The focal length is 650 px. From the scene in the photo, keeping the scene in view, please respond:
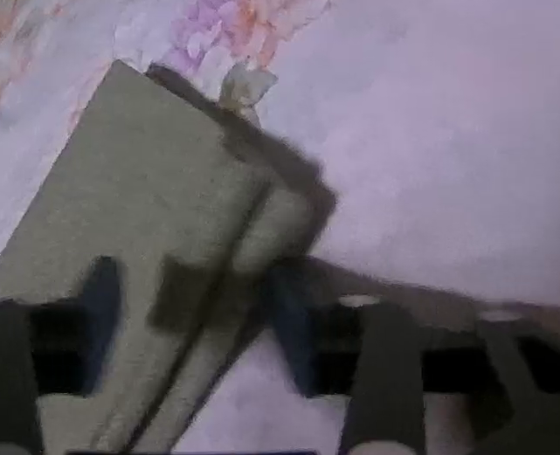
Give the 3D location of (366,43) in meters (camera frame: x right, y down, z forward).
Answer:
(0.025, -0.051, 0.176)

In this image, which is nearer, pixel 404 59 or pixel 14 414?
pixel 14 414

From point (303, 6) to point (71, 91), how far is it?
17.1 centimetres

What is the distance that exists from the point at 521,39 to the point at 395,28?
41 mm

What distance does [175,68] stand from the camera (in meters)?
0.247

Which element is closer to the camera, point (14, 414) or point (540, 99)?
point (14, 414)

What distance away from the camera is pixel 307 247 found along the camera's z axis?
16.4cm

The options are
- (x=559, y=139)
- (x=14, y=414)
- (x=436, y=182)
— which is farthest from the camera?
(x=436, y=182)

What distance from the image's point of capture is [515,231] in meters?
0.127

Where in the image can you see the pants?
(173, 174)

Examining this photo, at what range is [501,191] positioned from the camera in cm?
13.2

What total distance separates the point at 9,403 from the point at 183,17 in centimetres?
22.0

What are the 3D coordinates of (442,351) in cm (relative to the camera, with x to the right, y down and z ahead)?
(2.4, 1.8, 9.1)

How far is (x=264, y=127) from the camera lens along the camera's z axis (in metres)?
0.194

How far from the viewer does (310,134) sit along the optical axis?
7.05 inches

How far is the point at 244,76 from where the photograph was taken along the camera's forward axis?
0.211 metres

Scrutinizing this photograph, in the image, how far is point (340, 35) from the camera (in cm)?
18.5
